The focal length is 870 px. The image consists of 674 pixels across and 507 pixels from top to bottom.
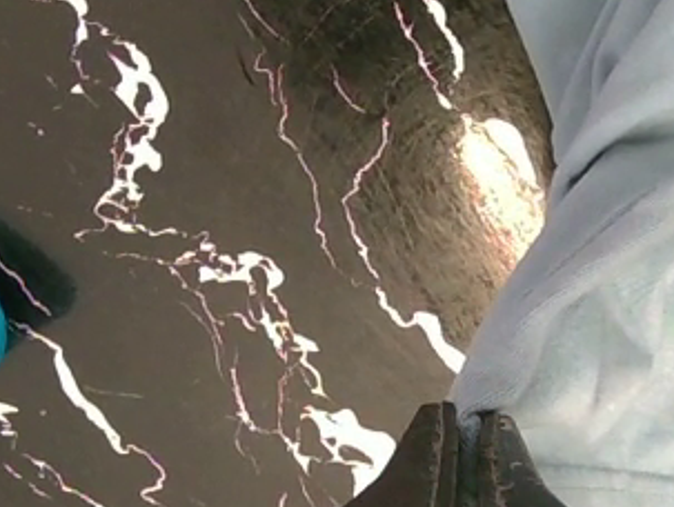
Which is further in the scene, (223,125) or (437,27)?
(223,125)

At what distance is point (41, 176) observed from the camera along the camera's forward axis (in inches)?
12.97

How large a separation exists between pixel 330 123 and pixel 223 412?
12.4 cm

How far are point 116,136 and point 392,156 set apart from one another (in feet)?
0.32

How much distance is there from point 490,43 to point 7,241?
193 mm

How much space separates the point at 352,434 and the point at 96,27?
16.7cm

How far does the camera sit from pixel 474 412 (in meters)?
0.14

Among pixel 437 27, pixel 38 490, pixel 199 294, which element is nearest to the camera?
pixel 437 27

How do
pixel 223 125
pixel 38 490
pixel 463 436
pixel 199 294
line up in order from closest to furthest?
pixel 463 436 → pixel 223 125 → pixel 199 294 → pixel 38 490

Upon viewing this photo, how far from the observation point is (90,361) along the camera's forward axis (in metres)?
0.35

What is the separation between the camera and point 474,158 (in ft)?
0.93

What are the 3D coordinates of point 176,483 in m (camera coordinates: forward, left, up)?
(0.363, 0.064, -0.094)

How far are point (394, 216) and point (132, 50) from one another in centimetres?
10.1

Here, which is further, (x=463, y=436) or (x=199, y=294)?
(x=199, y=294)

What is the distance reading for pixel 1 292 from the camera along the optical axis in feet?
1.16

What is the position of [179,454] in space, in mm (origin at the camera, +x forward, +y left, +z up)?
(358, 62, -81)

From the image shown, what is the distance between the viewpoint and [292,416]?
0.34m

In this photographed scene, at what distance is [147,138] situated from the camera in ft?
1.03

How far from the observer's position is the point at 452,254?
0.972ft

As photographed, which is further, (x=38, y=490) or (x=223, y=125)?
(x=38, y=490)

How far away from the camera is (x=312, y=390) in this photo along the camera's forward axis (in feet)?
1.08

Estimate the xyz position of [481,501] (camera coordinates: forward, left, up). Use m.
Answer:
(0.099, -0.017, -0.029)

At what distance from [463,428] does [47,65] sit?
0.769 feet
